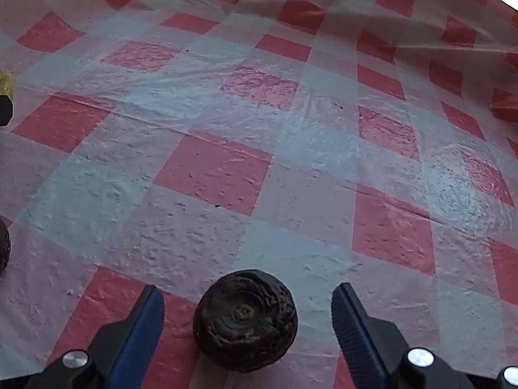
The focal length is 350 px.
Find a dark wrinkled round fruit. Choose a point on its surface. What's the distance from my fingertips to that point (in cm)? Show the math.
Where the fingertips would meet: at (251, 301), depth ≈ 12.9 cm
Dark wrinkled round fruit: at (245, 322), depth ≈ 11.7 cm
Forward = object depth - fingertip depth = 11.7 - 12.9 = -1.2 cm
Right of the fingertips ≈ -0.2 cm
Down from the fingertips ≈ 0.5 cm
Total distance = √(forward² + right² + down²) = √((-1.2)² + (-0.2)² + 0.5²) = 1.3 cm
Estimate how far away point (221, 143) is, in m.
0.218
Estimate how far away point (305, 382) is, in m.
0.129
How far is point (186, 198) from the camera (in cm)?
18.2
